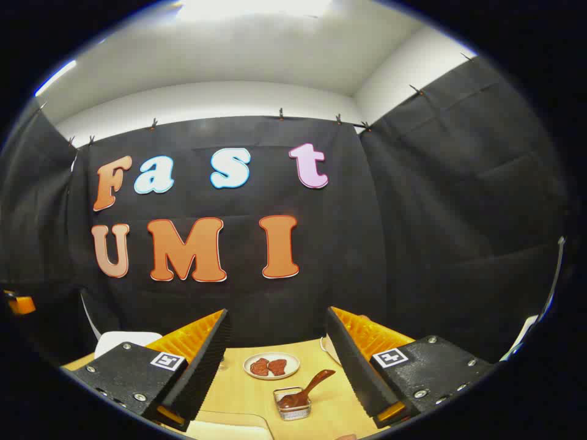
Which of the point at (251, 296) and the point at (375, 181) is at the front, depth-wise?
the point at (251, 296)

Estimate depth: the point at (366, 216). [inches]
Depth: 39.1 in.

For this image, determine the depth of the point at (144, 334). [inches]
15.8 in.

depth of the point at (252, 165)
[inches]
Around 35.3 in.

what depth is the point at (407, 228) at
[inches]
Close to 34.6 in.

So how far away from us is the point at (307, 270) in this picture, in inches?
Maybe 33.1 in.

